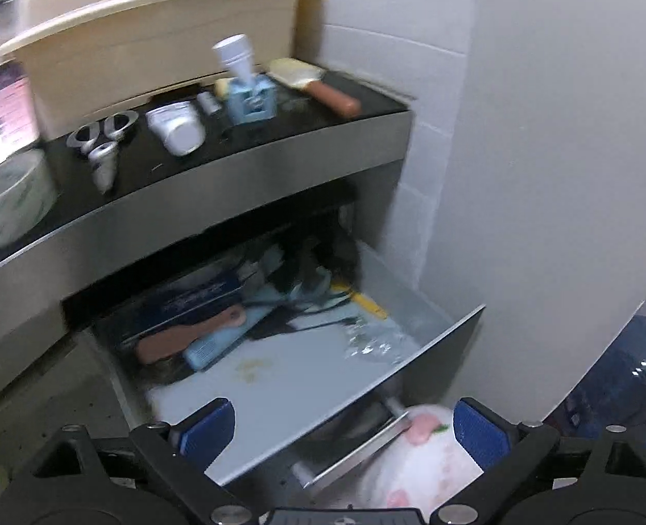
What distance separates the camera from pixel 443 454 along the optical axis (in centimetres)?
37.5

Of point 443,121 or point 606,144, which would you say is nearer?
point 606,144

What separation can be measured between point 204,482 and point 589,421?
110.2 cm

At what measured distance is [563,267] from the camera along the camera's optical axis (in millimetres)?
371

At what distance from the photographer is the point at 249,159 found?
1.171ft

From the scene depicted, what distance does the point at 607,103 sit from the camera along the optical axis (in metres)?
0.256

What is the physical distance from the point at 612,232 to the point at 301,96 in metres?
0.382

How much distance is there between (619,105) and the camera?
246 mm

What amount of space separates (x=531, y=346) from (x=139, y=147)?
0.526 m

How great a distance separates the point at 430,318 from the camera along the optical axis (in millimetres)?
532

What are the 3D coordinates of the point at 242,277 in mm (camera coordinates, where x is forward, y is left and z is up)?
(561, 119, -20)

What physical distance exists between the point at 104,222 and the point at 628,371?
1.061 m

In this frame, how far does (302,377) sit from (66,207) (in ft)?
1.242

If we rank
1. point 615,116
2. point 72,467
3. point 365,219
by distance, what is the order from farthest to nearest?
point 365,219
point 615,116
point 72,467

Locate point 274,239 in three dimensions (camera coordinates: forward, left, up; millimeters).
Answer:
(578, 73, 35)

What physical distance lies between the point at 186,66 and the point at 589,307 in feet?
1.902

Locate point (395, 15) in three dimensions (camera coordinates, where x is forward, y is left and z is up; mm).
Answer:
(407, -83, 315)

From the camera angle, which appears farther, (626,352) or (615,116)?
(626,352)

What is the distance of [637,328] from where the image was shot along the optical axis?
71.6 centimetres

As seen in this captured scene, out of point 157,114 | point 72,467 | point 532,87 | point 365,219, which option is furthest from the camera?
point 365,219

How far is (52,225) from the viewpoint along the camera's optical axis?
268mm

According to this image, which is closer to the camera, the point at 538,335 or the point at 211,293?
the point at 538,335

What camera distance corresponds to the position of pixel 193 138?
324 mm
